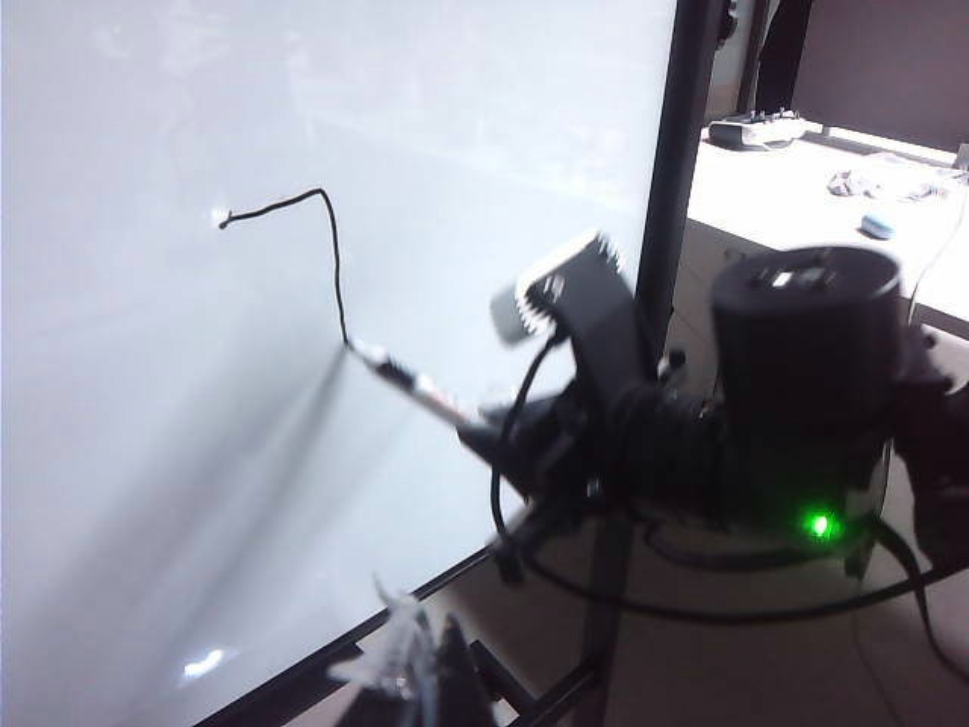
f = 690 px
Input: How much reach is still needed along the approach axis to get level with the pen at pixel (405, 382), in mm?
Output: About 287 mm
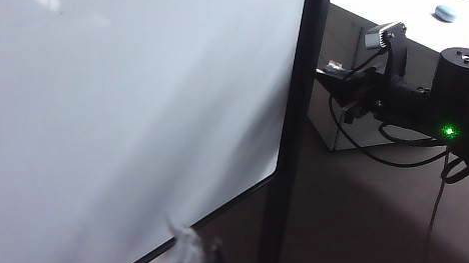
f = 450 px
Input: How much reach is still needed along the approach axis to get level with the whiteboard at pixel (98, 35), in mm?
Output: About 298 mm
